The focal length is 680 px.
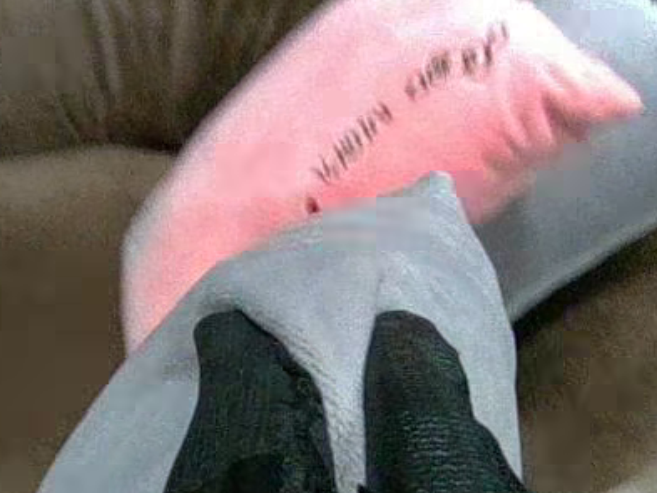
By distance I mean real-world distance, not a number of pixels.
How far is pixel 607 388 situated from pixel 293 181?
0.291 metres

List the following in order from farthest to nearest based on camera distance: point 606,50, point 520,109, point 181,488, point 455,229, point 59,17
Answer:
1. point 59,17
2. point 606,50
3. point 520,109
4. point 455,229
5. point 181,488

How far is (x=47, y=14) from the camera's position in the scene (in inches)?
25.01

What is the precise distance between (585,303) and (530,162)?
0.196 meters

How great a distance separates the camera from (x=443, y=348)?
0.078 meters

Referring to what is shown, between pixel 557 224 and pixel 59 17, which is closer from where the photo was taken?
pixel 557 224

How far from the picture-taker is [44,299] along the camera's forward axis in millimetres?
553

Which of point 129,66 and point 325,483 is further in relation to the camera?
point 129,66

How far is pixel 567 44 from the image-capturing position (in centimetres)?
40.2

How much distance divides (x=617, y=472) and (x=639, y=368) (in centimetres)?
8.2

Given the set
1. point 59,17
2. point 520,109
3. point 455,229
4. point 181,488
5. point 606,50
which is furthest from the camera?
point 59,17

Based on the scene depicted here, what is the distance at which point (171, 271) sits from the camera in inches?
18.92

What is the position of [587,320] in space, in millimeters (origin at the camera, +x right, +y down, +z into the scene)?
(201, 58, 548)

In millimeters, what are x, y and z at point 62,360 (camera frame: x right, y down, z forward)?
(-212, 91, 522)

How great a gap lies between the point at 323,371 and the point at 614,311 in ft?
1.699

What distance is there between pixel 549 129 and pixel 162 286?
27.2 centimetres

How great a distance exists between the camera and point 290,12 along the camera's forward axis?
69.6cm

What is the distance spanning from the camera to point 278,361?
0.071 meters

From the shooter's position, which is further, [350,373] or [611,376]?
[611,376]

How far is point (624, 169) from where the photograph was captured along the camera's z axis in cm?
48.2

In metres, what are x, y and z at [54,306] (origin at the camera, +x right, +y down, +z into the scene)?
(-0.231, 0.051, 0.551)

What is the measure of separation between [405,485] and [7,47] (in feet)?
2.208

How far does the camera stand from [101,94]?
2.322 feet
